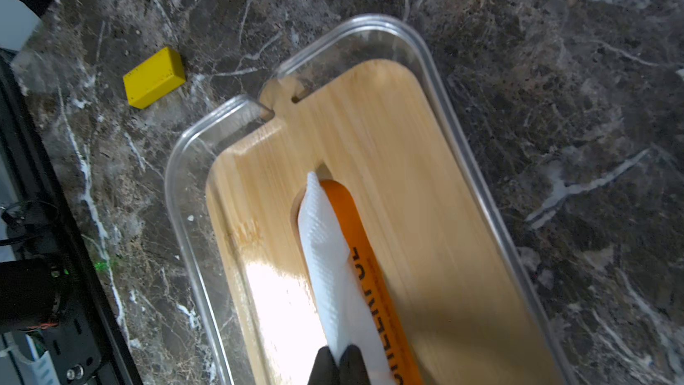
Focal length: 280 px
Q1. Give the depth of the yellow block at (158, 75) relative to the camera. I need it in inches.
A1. Close to 9.9 in.

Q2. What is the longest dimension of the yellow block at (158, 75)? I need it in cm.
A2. Roughly 6.2 cm at its longest.

